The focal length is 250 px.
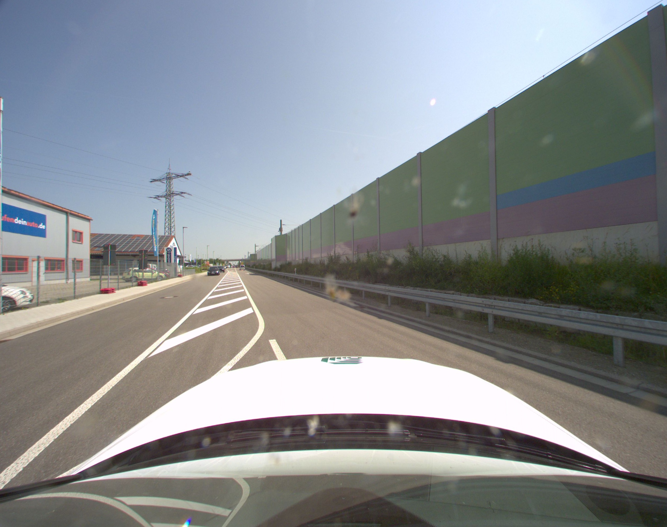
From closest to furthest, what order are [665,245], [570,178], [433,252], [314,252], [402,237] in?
[665,245], [570,178], [433,252], [402,237], [314,252]

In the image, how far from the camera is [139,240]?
53.4 m

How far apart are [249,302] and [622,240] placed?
11604mm

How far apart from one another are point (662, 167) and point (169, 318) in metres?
12.9

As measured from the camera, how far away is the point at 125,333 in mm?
6191

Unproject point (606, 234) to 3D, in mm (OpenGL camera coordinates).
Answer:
(6642, 667, -6173)

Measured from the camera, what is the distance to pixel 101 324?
292 inches

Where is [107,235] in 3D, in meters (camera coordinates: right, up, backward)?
(-50.07, 5.74, -54.26)

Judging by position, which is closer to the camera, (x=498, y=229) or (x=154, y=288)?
(x=498, y=229)

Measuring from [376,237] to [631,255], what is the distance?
1121 cm

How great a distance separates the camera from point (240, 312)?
8.34 metres

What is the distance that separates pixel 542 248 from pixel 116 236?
71334 mm

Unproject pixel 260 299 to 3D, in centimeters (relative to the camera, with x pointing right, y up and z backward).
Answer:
(-361, -172, -1152)

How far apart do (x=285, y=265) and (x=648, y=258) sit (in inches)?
1523

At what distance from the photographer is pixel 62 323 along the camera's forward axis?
797 centimetres

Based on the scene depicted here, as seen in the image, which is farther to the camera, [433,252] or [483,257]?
[433,252]

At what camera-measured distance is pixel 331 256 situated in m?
21.8

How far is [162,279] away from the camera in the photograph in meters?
28.1

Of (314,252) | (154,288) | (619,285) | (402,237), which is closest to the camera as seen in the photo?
(619,285)

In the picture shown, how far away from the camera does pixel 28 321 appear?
7551 millimetres

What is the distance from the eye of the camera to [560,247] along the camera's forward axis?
704cm

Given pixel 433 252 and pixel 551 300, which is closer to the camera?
pixel 551 300

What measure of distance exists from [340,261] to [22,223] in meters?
25.9
